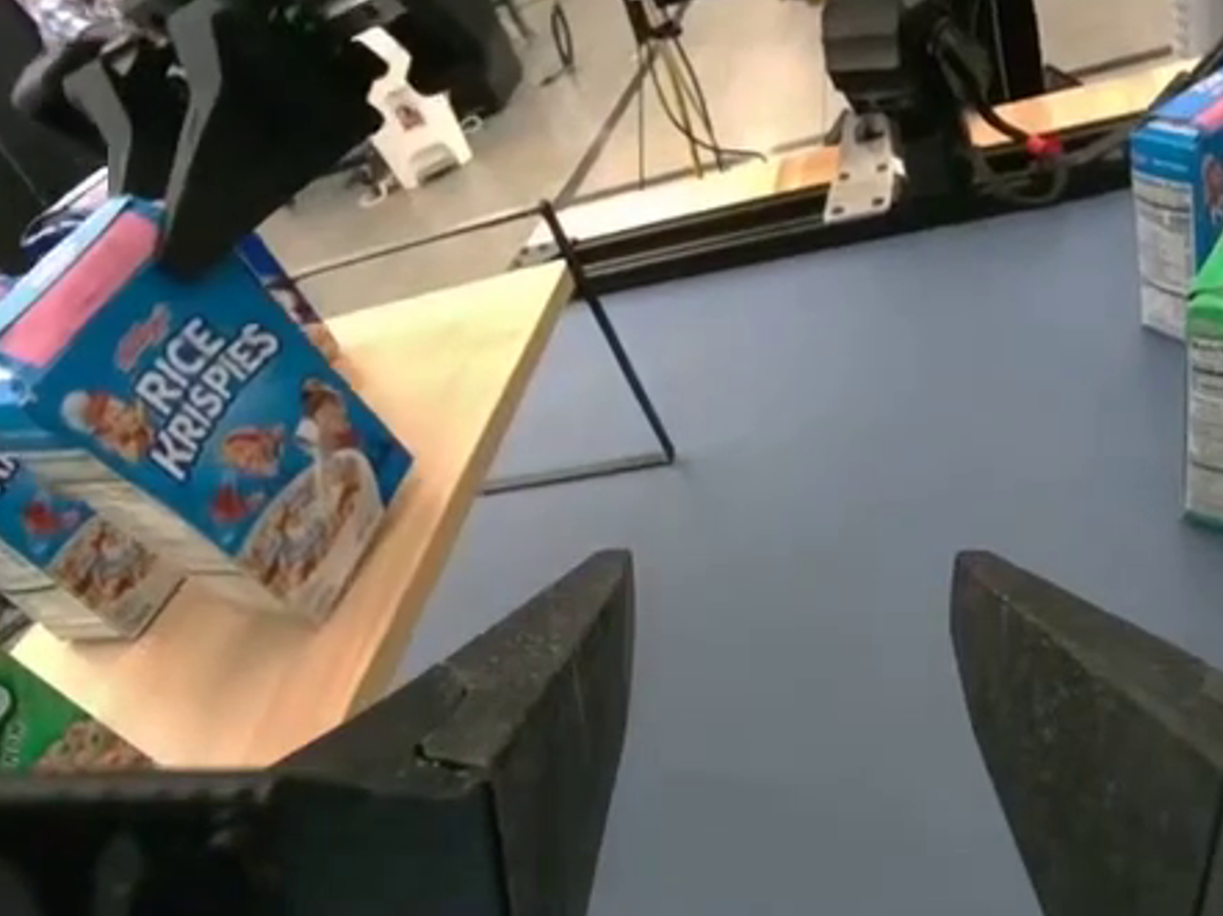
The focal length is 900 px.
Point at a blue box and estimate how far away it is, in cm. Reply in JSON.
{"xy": [142, 380], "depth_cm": 26.0}
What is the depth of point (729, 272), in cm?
69.7
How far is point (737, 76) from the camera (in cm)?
338.7
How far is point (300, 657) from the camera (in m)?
0.298
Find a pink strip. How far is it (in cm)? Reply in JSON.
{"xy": [100, 272], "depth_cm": 25.4}
